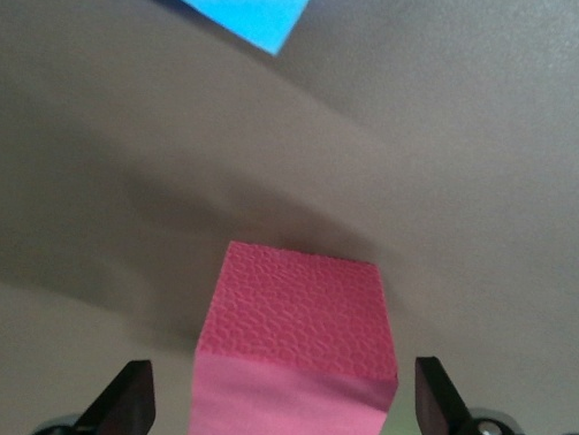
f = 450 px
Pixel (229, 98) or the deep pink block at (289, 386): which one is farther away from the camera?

pixel (229, 98)

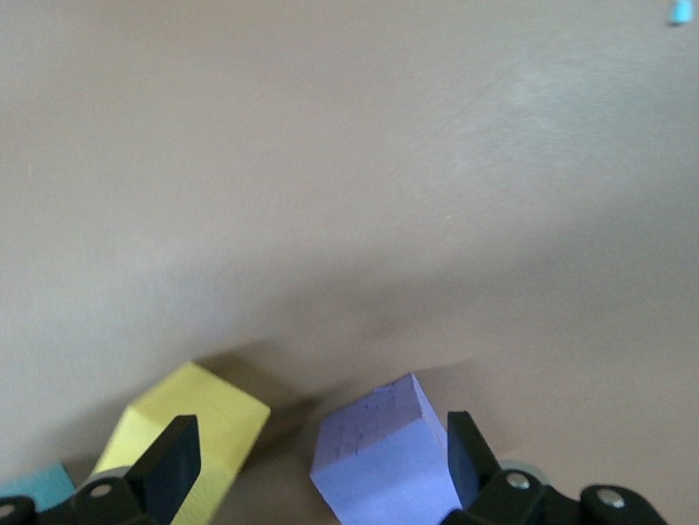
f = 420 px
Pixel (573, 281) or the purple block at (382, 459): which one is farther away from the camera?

pixel (573, 281)

